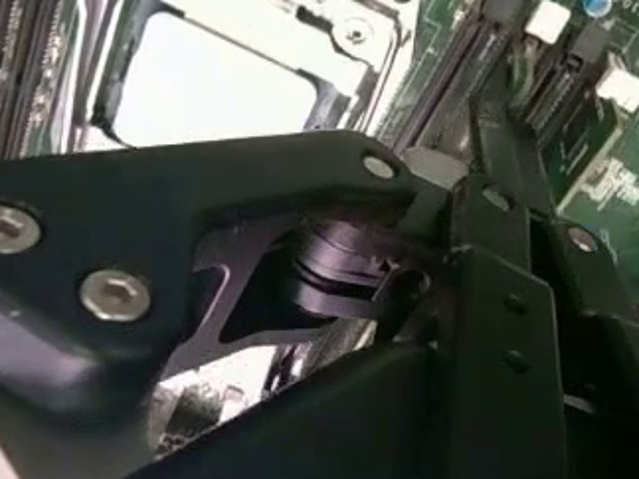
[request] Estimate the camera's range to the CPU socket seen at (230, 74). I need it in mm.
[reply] I'd say 190mm.
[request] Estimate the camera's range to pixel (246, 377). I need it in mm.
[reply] I'd say 261mm.
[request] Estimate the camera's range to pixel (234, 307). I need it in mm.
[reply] I'd say 104mm.
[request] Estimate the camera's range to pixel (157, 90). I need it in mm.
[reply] I'd say 197mm.
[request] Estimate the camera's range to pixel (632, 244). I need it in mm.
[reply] I'd say 204mm.
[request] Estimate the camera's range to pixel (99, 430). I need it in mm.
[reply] I'd say 74mm.
